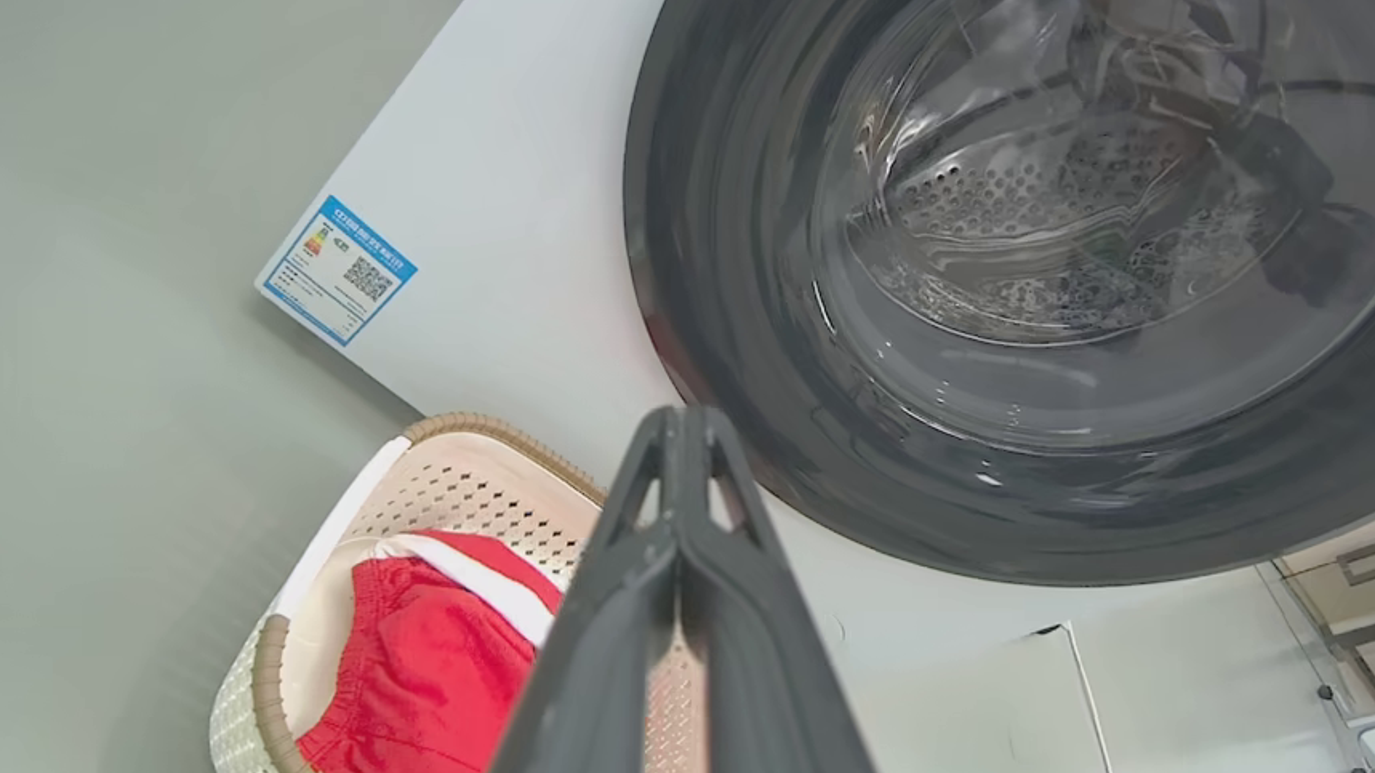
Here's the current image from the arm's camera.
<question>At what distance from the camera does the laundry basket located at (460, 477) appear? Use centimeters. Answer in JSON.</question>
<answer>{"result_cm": 48.1}</answer>
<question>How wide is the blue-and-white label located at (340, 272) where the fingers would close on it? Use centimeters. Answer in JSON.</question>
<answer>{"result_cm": 6.9}</answer>
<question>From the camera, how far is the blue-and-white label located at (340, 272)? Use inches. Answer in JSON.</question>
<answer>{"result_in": 20.3}</answer>
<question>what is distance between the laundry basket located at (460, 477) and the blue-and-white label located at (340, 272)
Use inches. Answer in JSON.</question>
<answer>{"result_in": 6.5}</answer>
